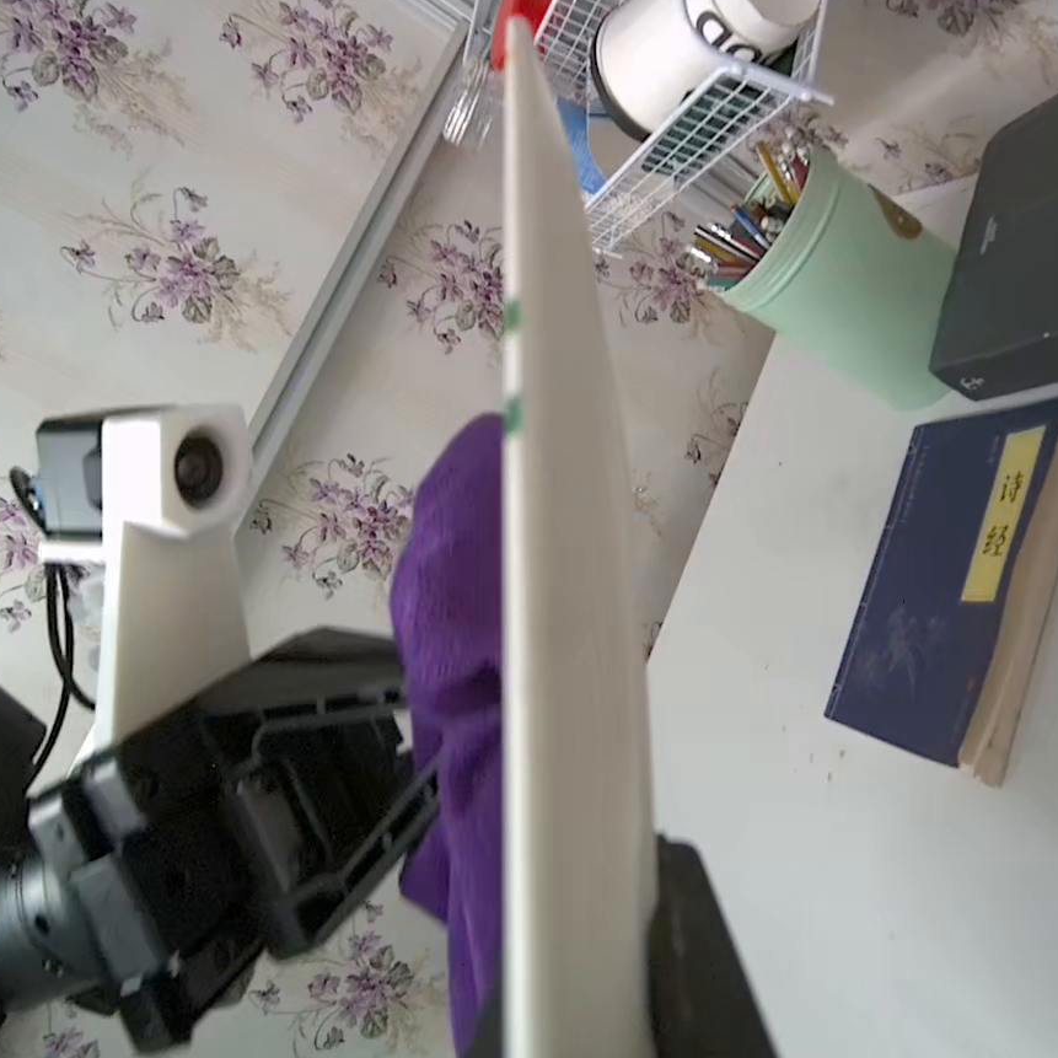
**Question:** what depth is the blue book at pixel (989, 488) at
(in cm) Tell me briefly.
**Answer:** Measured from the camera, the blue book at pixel (989, 488) is 46.0cm away.

